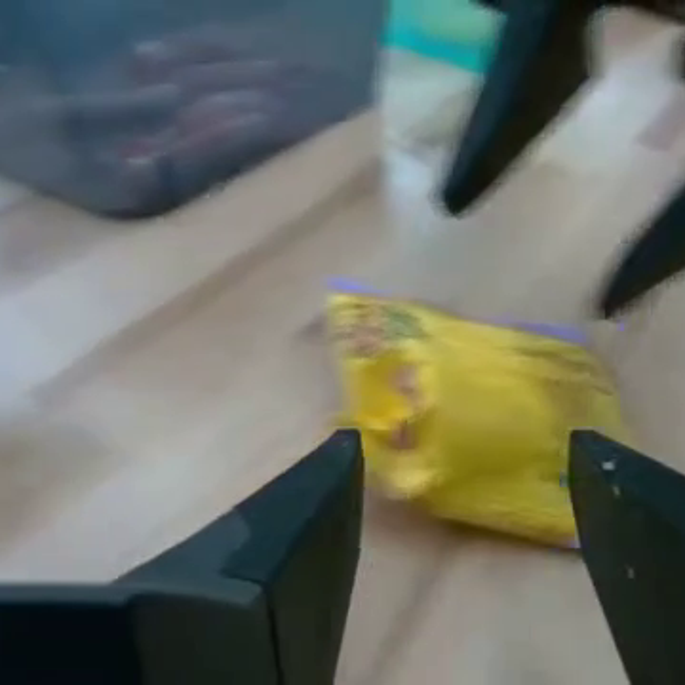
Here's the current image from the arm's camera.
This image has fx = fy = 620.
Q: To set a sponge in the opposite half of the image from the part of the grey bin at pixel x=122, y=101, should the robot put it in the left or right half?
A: right
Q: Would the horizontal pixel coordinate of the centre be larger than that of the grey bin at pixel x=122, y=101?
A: yes
